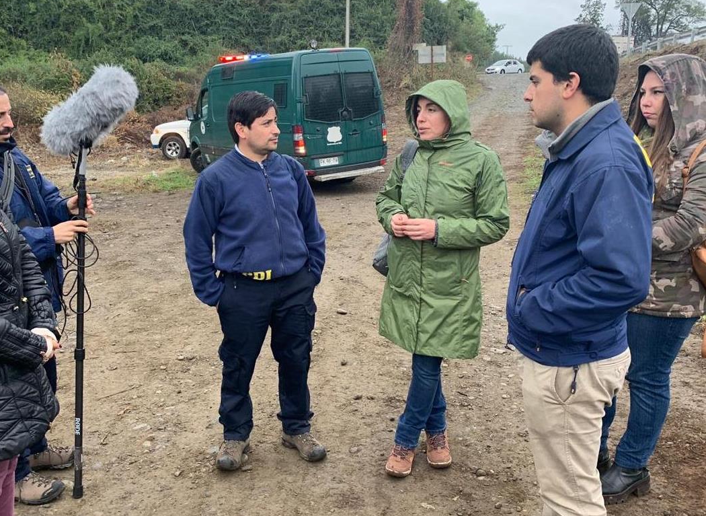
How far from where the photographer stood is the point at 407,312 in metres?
3.06

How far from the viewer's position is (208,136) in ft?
40.0

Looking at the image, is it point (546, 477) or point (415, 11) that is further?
point (415, 11)

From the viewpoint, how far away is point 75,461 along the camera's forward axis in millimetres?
3006

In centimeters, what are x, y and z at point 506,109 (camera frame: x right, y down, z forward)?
(595, -573, 2334)

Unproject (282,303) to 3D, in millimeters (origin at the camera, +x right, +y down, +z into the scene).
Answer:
(-375, 242, 3182)

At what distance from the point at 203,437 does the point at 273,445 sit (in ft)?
1.44

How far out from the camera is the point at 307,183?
11.2 feet

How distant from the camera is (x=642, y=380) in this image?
288cm

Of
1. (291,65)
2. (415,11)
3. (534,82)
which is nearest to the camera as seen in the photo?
(534,82)

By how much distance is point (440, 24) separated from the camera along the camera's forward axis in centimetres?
4173

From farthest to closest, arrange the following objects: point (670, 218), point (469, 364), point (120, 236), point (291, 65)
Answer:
point (291, 65) → point (120, 236) → point (469, 364) → point (670, 218)

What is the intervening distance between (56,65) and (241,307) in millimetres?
23015

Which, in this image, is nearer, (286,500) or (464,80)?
(286,500)

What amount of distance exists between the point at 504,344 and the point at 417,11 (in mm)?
29707

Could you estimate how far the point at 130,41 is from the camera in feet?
97.1

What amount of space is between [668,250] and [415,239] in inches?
44.0

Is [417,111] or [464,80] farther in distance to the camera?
[464,80]

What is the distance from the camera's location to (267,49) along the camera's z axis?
34.6 m

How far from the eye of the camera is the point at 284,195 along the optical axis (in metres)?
3.17

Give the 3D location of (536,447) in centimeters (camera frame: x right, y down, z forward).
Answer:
(67, 69, 222)

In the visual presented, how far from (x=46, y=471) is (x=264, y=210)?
1898 mm

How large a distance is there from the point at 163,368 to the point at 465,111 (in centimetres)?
295
